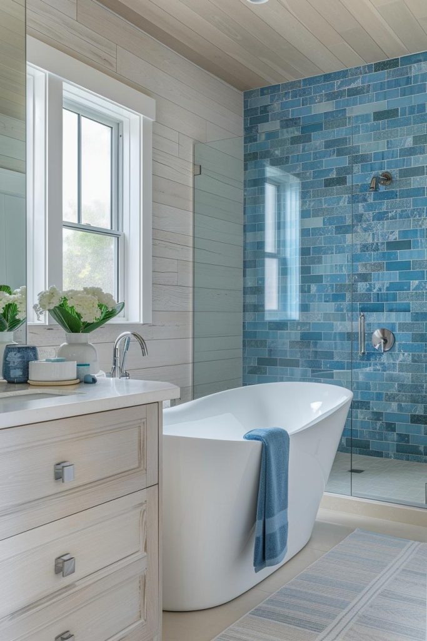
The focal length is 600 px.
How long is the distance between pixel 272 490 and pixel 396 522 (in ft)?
4.25

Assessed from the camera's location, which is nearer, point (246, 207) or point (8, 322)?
point (8, 322)

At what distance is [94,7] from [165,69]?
0.65 m

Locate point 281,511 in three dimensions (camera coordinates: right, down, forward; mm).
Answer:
(274, 765, 2404)

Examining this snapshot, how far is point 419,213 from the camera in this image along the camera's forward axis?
3332mm

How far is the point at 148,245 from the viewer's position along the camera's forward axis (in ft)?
11.4

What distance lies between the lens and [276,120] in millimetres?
4387

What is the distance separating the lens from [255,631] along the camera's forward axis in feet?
6.98

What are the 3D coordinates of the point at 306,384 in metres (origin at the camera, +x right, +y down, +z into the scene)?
(0.55, 0.38, 3.55)

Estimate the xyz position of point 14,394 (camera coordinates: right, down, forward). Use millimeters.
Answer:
(-559, 208, 1683)

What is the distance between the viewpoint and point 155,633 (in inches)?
69.3

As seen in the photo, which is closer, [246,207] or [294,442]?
[294,442]

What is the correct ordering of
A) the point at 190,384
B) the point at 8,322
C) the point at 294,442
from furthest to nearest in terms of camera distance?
1. the point at 190,384
2. the point at 294,442
3. the point at 8,322

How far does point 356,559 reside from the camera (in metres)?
2.75

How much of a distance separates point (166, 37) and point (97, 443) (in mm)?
2803

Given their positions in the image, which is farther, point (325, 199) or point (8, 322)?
point (325, 199)

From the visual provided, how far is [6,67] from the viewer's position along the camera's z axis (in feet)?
7.06

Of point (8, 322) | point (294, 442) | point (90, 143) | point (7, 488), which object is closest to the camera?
point (7, 488)

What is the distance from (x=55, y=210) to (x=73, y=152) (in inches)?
17.4

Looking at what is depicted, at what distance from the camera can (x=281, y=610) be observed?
228 cm

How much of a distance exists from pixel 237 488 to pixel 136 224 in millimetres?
1735

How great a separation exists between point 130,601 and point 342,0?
2997mm

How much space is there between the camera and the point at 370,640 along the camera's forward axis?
207 centimetres
